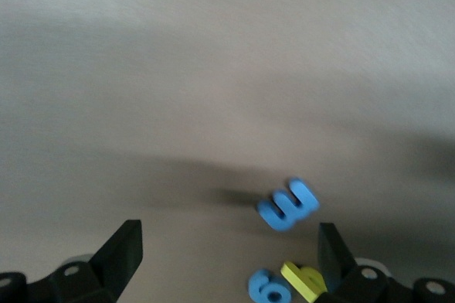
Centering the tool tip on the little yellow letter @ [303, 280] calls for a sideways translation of 47mm to the right.
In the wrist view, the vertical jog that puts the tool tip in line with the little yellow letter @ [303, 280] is 50mm down.
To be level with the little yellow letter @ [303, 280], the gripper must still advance 38mm.
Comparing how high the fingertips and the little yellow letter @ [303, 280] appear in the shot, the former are higher.
